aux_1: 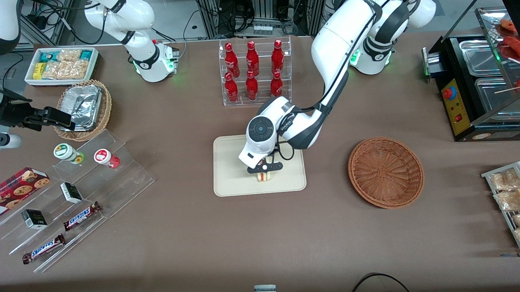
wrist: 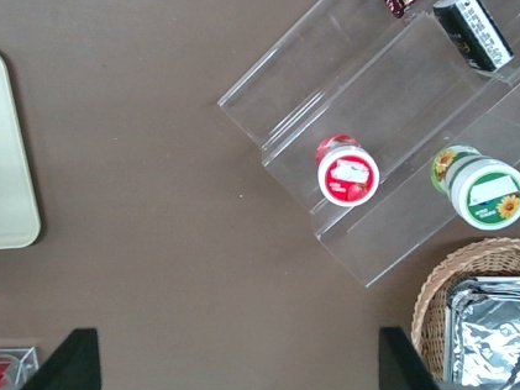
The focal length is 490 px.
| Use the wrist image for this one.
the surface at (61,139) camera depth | 24.1 in |
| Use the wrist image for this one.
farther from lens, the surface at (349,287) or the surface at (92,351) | The surface at (349,287) |
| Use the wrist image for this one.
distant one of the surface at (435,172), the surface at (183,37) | The surface at (183,37) |
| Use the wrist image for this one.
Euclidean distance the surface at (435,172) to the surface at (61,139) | 17.4 in |
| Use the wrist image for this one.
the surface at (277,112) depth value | 23.1 in |
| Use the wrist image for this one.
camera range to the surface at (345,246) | 24.0 in |
